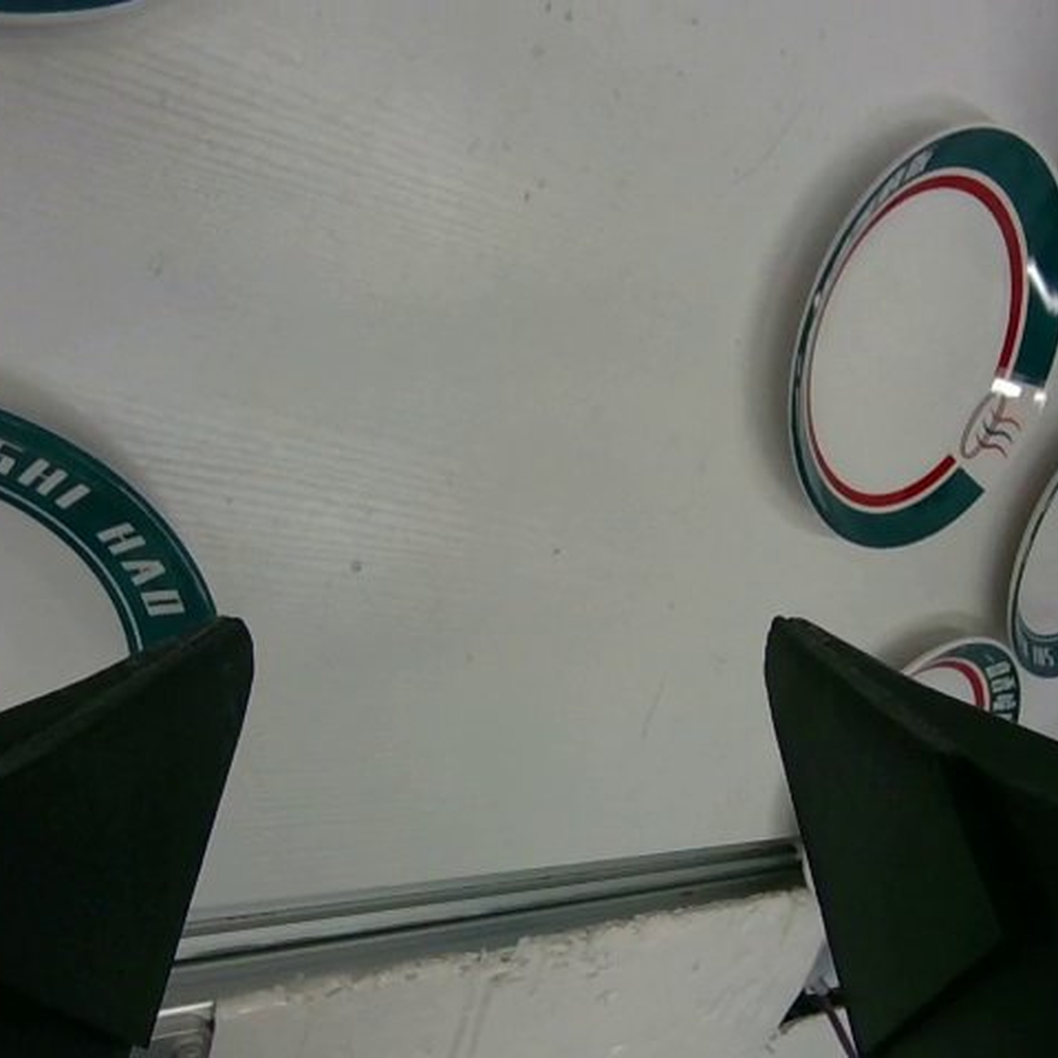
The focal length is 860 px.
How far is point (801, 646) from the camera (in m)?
0.132
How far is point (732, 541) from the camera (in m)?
0.406
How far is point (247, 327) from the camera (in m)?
0.262
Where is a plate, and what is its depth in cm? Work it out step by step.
Position in the image: (942, 292)
Opposite edges: (874, 546), (985, 126)
Size in the image = √((985 - 874)² + (546 - 126)²) = 434 px
Real size ≈ 19.5 cm
Distance = focal length · real size / size in the image = 860 · 19.5 / 434 = 38.6 cm
